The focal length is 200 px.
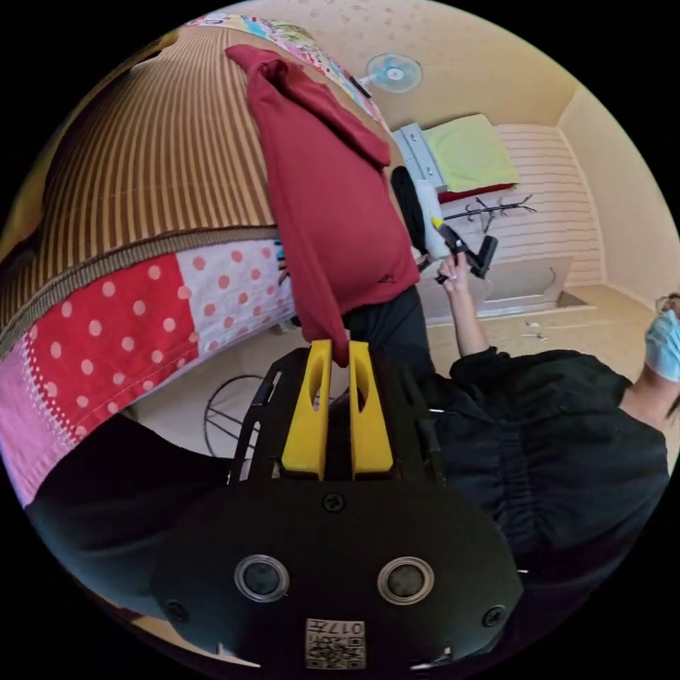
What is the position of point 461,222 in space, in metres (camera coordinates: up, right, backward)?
(1.677, 1.625, -2.118)

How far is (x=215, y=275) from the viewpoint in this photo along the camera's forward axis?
0.549ft

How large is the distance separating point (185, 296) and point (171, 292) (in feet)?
0.05

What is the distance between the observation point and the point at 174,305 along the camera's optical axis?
0.14 meters

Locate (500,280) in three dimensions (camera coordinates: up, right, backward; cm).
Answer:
(82.5, 200.0, -196.9)

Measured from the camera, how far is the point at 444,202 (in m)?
2.07

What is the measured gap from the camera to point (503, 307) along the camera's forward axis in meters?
2.31

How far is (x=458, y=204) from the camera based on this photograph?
1.99 meters

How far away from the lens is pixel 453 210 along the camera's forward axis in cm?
206.9

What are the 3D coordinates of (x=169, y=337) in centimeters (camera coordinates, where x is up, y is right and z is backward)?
(0.8, -15.9, -14.4)

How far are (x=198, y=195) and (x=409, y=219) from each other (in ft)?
2.56

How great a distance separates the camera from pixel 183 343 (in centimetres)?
16.1

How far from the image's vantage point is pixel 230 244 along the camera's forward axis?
0.17m

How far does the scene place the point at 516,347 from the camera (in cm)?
115.8
